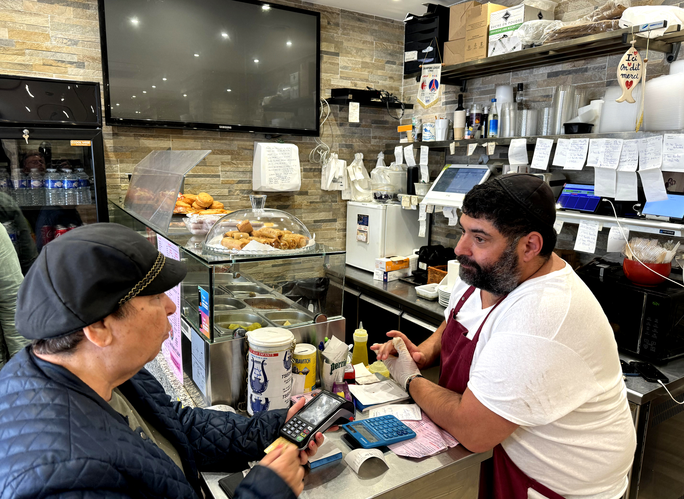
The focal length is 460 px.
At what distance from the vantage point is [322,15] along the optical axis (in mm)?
4133

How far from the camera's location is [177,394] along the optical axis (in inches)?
72.0

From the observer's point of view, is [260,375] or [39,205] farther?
[39,205]

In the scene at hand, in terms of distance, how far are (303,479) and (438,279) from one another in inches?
98.2

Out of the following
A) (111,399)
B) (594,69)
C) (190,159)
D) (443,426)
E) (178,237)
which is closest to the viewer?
(111,399)

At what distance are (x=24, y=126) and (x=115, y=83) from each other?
0.77 m

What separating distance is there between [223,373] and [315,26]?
135 inches

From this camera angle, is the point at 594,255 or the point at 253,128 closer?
the point at 594,255

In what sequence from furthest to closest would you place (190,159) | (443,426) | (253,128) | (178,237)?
(253,128)
(190,159)
(178,237)
(443,426)

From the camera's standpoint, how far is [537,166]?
2.98 meters

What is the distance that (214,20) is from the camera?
3605mm

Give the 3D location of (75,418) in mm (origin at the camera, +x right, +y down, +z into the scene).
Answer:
(-463, 294, 792)

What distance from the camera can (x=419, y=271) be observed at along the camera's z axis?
12.8 feet

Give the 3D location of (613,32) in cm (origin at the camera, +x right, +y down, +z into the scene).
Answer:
(147, -118, 247)

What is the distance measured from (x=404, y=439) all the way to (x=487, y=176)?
97.6 inches

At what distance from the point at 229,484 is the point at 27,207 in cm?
264

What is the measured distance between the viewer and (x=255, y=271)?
1.81 m

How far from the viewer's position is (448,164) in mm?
3975

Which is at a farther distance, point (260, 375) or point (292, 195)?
point (292, 195)

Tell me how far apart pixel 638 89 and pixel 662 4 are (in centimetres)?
60

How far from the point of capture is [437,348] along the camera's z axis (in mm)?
1979

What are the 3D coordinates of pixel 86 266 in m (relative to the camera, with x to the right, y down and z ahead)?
(-0.46, 0.03, 0.82)

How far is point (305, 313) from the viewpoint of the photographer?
6.15 ft
